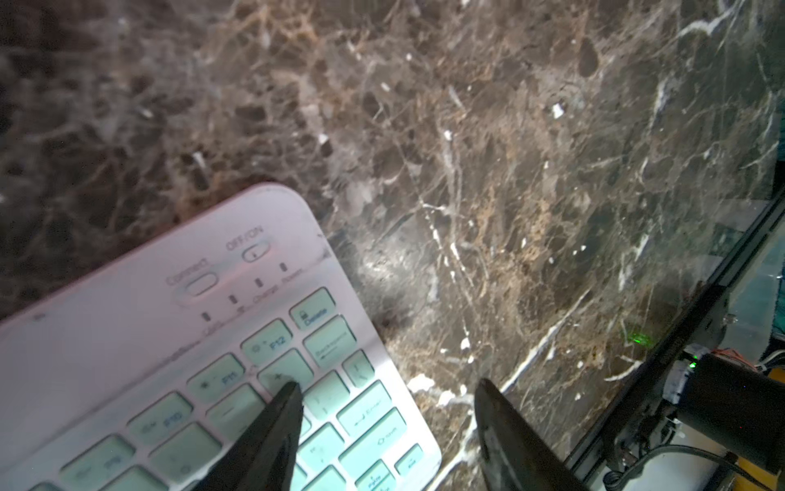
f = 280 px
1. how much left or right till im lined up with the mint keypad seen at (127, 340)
7.1 cm left
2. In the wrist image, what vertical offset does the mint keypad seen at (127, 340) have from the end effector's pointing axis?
3.1 cm up
